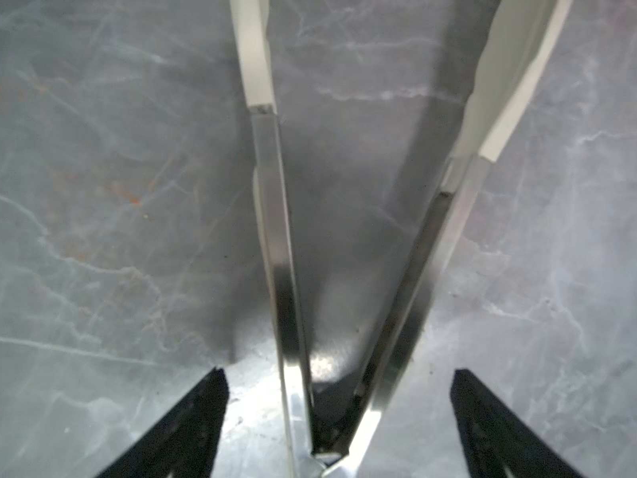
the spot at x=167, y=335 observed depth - 105mm
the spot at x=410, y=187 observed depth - 101mm
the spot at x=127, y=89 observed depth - 90mm
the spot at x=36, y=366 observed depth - 104mm
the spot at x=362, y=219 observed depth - 102mm
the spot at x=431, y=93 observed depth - 95mm
